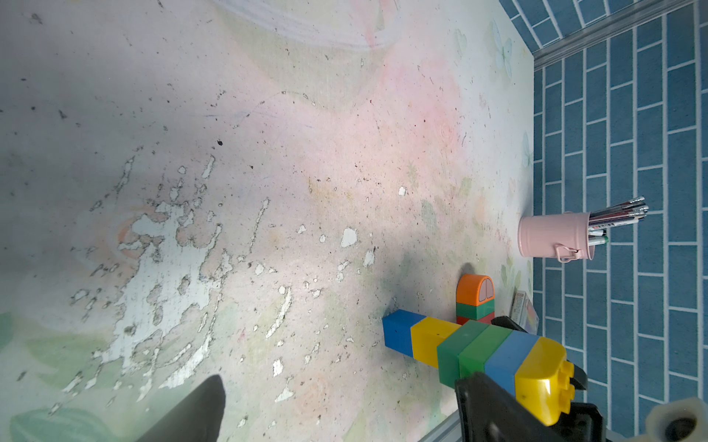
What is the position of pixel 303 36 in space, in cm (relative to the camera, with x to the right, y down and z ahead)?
(-3.8, -16.6, 22.0)

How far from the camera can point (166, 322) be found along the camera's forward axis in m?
0.16

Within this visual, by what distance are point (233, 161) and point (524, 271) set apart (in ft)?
2.23

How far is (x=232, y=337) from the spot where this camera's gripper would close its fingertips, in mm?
122

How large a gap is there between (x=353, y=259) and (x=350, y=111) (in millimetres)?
143

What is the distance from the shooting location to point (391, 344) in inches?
10.98

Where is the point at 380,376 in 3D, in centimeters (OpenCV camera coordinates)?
(3.8, 14.8, 28.1)

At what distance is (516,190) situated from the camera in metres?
0.56

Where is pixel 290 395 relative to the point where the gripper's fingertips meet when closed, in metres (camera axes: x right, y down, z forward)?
(-0.048, 0.076, 0.116)

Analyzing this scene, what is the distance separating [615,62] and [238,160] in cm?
91.0

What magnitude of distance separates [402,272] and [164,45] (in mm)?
281

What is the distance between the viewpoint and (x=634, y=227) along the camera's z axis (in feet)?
1.86

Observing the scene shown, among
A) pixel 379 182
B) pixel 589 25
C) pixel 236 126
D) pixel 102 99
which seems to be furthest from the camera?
pixel 589 25

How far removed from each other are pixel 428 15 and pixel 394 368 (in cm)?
44.1

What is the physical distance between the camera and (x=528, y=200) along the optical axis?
623mm

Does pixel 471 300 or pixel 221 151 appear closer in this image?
pixel 221 151

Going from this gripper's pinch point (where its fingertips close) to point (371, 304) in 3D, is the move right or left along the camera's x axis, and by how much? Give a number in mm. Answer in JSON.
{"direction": "right", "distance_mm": 27}

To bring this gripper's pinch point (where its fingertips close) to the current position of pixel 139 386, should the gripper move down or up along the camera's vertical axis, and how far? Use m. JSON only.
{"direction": "down", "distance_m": 0.034}

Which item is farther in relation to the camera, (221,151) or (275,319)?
(275,319)

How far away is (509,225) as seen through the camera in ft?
1.76

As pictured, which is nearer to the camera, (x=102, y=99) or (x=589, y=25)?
(x=102, y=99)

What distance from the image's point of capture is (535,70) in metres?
0.72

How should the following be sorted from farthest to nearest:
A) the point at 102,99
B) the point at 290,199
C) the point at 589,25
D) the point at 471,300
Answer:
the point at 589,25
the point at 471,300
the point at 290,199
the point at 102,99

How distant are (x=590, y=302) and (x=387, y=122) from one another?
707 millimetres

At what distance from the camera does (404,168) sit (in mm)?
308

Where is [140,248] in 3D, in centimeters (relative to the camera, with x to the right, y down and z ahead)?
(-12.4, 0.6, 15.0)

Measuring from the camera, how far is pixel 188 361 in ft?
0.54
